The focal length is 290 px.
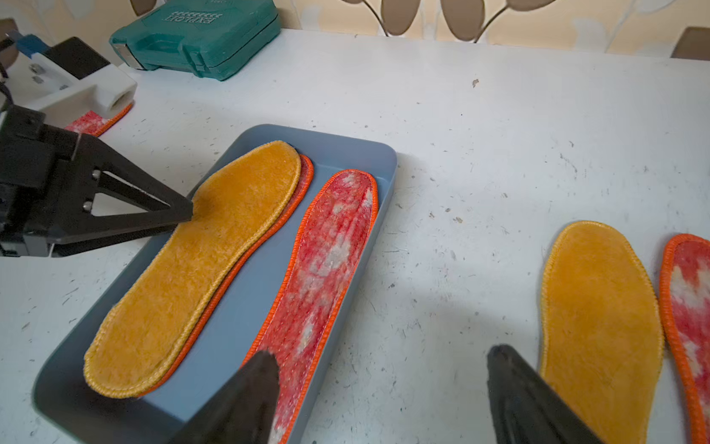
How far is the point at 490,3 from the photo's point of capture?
0.407 meters

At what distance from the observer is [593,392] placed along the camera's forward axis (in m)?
0.179

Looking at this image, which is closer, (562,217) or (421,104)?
(562,217)

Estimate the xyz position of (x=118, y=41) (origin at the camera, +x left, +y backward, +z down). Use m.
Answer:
(0.412, -0.520, -0.297)

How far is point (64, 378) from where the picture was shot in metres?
0.236

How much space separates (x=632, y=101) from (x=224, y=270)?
0.500 metres

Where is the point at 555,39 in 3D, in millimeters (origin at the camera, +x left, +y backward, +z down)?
(-307, -397, -260)

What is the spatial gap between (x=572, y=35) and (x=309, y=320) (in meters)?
0.511

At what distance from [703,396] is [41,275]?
1.836 feet

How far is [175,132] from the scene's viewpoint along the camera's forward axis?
43.2cm

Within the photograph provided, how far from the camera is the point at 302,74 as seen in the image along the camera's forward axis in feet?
1.553

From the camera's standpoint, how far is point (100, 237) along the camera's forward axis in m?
0.237

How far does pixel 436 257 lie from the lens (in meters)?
0.255

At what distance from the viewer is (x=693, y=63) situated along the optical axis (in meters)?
0.342

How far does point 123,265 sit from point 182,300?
0.101 m

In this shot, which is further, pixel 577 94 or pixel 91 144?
pixel 577 94

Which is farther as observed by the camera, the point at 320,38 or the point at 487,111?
the point at 320,38
